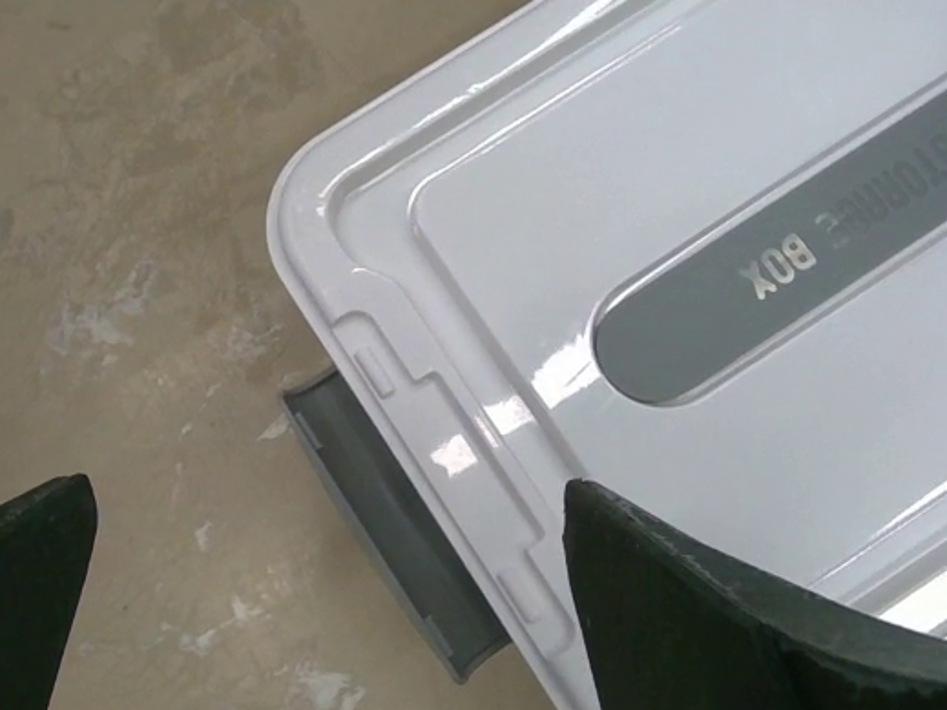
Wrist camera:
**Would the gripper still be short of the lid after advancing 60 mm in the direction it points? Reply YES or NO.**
YES

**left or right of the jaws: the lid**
right

